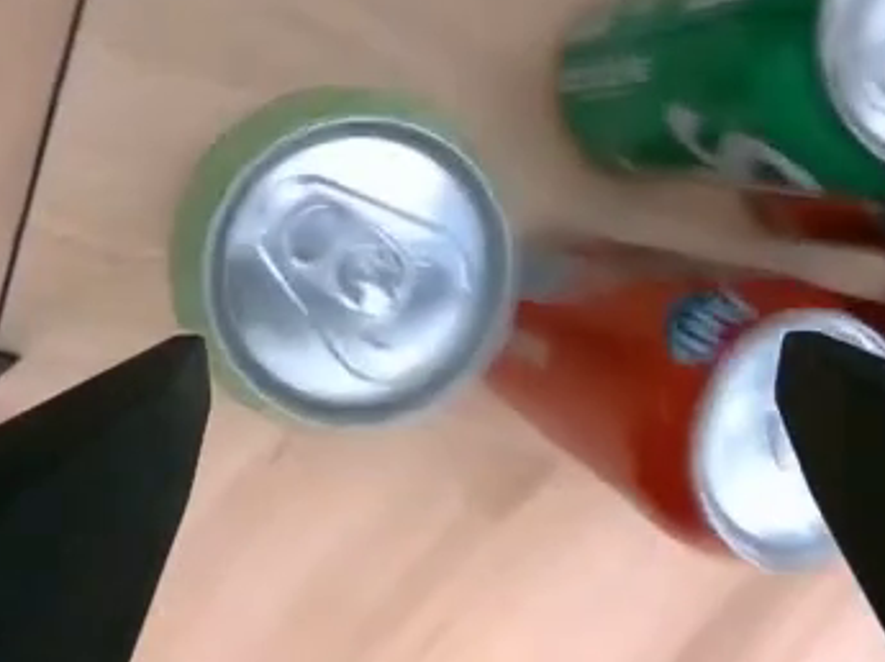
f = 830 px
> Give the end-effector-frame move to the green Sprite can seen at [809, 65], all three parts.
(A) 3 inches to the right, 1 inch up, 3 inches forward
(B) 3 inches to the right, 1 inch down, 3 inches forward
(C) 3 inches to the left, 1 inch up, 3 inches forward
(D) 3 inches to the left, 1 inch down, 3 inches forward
A
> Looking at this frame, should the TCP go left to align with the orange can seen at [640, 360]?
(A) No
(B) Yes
A
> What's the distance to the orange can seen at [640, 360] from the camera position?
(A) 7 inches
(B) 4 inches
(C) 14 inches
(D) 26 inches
A
